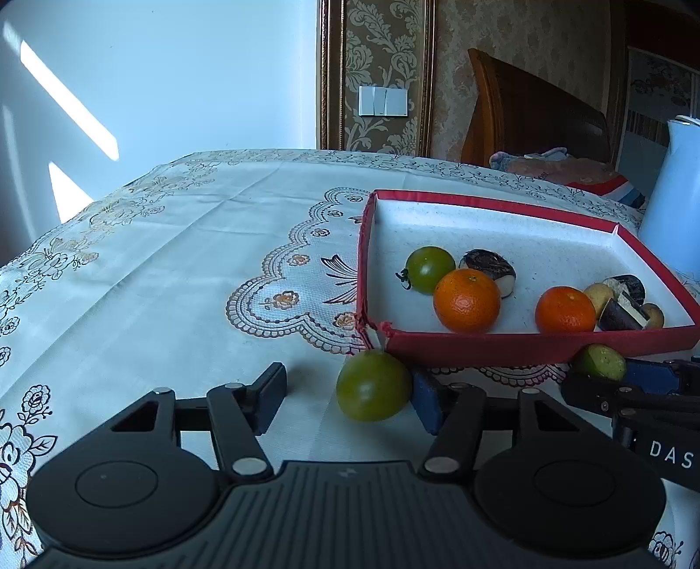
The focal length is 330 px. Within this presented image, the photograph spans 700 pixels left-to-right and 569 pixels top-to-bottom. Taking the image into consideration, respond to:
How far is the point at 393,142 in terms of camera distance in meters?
0.947

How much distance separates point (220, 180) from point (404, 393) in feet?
1.442

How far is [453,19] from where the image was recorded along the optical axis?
834mm

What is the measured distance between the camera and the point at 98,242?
11.66 inches

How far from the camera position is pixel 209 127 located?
2.365ft

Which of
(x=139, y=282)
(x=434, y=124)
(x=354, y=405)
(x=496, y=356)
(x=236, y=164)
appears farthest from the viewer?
(x=434, y=124)

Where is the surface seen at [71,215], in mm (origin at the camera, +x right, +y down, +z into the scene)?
(-735, -202, 624)

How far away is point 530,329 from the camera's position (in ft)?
0.652

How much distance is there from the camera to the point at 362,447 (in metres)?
0.136

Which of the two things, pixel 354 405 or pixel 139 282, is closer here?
pixel 354 405

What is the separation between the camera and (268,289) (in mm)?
231

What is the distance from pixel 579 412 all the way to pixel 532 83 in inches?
62.46

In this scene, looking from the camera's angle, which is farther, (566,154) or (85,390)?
(566,154)

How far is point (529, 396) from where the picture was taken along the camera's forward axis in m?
0.085

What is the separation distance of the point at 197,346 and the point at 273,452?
0.282 feet

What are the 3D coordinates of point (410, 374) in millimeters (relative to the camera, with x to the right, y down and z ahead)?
(28, 37, 141)

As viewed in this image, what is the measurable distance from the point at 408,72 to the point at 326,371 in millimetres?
1000
